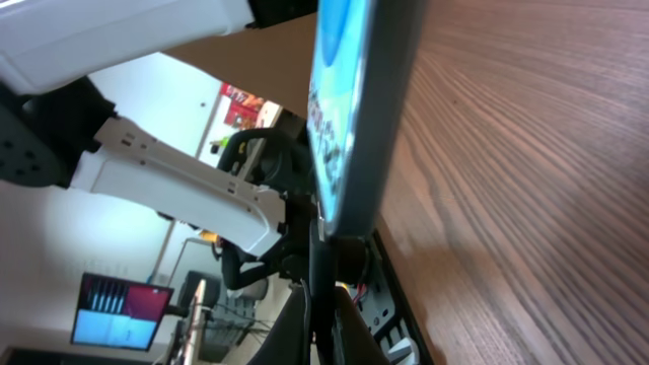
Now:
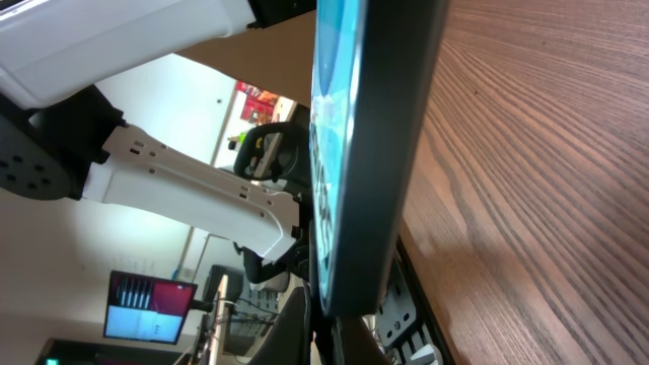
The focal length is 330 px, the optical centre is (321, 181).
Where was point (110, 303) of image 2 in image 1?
[80, 307]
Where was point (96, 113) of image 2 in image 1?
[88, 104]
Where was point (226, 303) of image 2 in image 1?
[203, 309]
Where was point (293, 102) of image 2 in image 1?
[279, 107]
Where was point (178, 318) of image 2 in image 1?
[152, 324]
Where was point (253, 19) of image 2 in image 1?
[251, 20]
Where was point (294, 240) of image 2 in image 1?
[280, 236]
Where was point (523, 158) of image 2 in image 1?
[496, 163]
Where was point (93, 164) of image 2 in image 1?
[85, 153]
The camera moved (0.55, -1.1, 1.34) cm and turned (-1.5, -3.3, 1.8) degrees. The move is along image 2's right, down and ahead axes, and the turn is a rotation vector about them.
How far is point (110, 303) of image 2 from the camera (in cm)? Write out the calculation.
Match in image 1: (80, 307)
Lens distortion: small
Corrected for the turn = (80, 307) rotated by (1.5, 3.3, -1.8) degrees = (114, 299)
Shift in x = 114 - 110 = 4 px, too small to triangulate
Depth ≈ 139.6 cm
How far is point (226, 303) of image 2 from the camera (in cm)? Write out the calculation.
Match in image 1: (203, 309)
Lens distortion: small
Corrected for the turn = (203, 309) rotated by (1.5, 3.3, -1.8) degrees = (229, 300)
Shift in x = 229 - 226 = 3 px, too small to triangulate
Depth ≈ 162.4 cm
